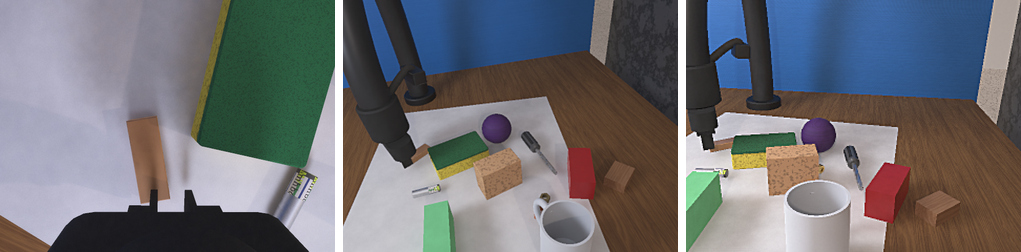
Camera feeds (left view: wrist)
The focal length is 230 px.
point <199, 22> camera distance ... 16 centimetres
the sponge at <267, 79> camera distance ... 14 centimetres
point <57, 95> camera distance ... 17 centimetres
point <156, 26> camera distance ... 16 centimetres
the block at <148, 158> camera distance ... 16 centimetres
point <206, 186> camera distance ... 18 centimetres
